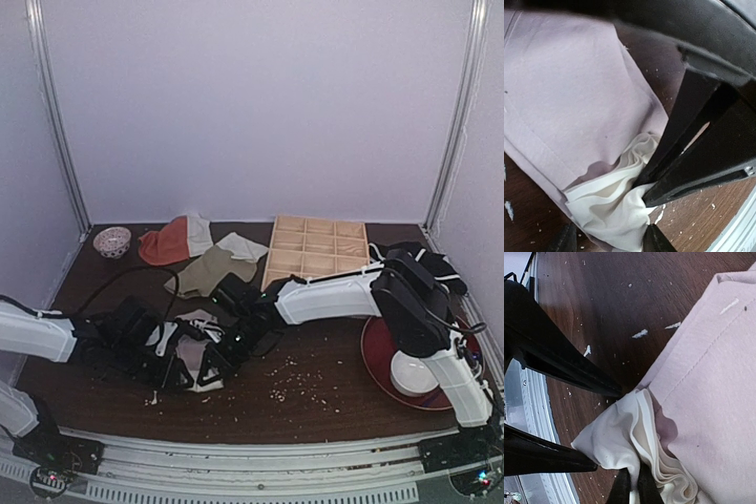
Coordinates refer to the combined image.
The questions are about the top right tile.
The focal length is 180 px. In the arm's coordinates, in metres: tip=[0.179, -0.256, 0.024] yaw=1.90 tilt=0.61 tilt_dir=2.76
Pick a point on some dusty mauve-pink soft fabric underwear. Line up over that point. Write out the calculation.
Dusty mauve-pink soft fabric underwear: at (565, 99)
Where the gripper would land: (610, 231)
Gap right in the picture ≈ -0.021 m
Gap up in the picture ≈ 0.074 m
Picture right, in the arm's axes = (cos(yaw), sin(yaw)) = (cos(1.90), sin(1.90)) = (-0.323, 0.946)
Picture up, in the arm's axes = (-sin(yaw), cos(yaw)) = (-0.946, -0.323)
Move = gap right * picture right + gap up * picture up = -0.021 * (-0.323, 0.946) + 0.074 * (-0.946, -0.323) = (-0.063, -0.044) m
New position = tip + move = (0.179, -0.256) + (-0.063, -0.044) = (0.116, -0.300) m
Distance to move = sqrt((-0.063)^2 + (-0.044)^2) = 0.077 m
Lined up already (within 0.02 m)? 0.077 >= 0.02, so no
